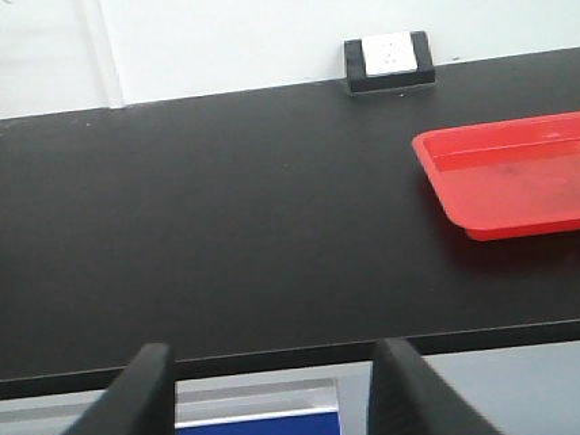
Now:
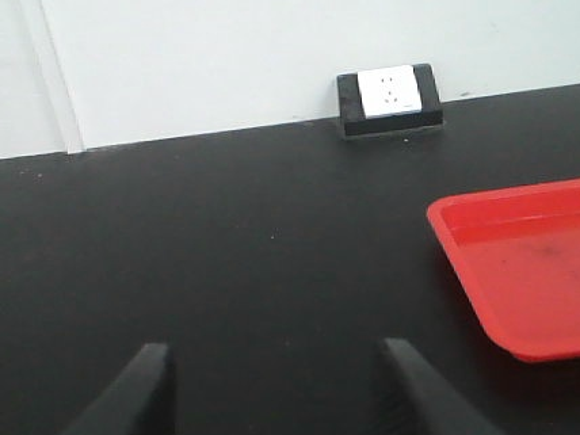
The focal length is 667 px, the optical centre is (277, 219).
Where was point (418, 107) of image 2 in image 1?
[413, 67]
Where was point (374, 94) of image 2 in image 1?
[376, 56]
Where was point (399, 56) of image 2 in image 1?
[398, 24]
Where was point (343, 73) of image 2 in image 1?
[349, 39]
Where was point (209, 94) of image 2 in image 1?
[233, 57]
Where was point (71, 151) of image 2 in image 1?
[113, 106]
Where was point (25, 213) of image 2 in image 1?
[78, 152]
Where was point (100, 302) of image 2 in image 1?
[147, 211]
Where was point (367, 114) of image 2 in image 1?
[369, 73]
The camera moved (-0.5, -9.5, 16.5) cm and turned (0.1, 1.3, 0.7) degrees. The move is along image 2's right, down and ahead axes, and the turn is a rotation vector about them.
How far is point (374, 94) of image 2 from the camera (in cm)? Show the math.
Same point in image 1: (376, 56)
Lens distortion: small
Corrected for the turn = (376, 56) rotated by (-0.1, -1.3, -0.7) degrees = (359, 57)
Disparity in y = 57 - 94 = -37 px
Pixels from centre = 57 - 219 = -162 px
Depth = (focal length * move down - pixels from centre * move ahead) / disparity = (667 * (-9.5) - (-162) * 16.5) / (-37) = (-6336.5 - (-2673)) / (-37) = -3663.5 / (-37) = 99.0 cm
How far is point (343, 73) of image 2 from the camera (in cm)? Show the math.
Same point in image 1: (349, 39)
Lens distortion: small
Corrected for the turn = (349, 39) rotated by (-0.1, -1.3, -0.7) degrees = (332, 40)
Disparity in y = 40 - 73 = -33 px
Pixels from centre = 40 - 219 = -179 px
Depth = (focal length * move down - pixels from centre * move ahead) / disparity = (667 * (-9.5) - (-179) * 16.5) / (-33) = (-6336.5 - (-2953.5)) / (-33) = -3383 / (-33) = 102.5 cm
